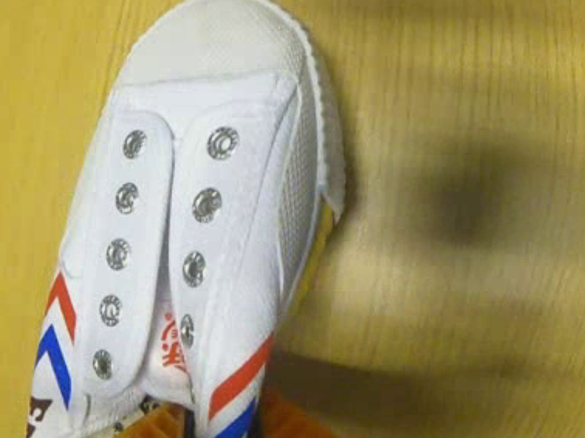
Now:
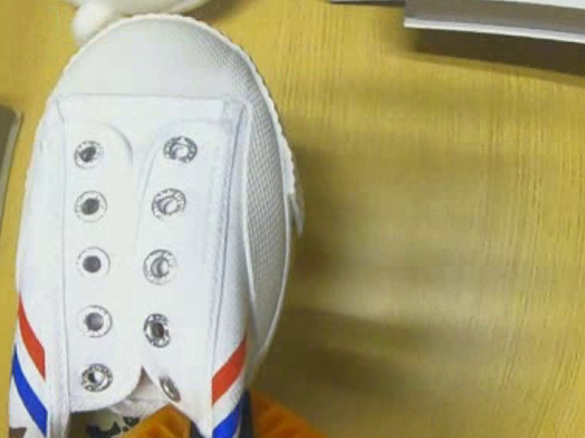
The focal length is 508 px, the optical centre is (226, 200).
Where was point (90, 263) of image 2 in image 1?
moved
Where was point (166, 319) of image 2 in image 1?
moved
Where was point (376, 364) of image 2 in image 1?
[547, 419]
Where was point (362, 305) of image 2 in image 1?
[540, 324]
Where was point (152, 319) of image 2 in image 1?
moved
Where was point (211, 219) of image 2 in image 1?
moved
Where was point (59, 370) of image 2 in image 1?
moved
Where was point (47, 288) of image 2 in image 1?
moved
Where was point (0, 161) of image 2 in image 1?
out of view
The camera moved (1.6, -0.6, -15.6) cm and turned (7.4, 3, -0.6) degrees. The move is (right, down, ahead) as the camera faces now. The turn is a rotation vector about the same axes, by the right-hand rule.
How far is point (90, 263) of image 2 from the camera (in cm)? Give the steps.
In image 1: it moved, so can't triangulate
Depth by eye ≈ 12.5 cm
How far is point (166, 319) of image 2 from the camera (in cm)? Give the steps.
In image 1: it moved, so can't triangulate
Depth by eye ≈ 12.0 cm
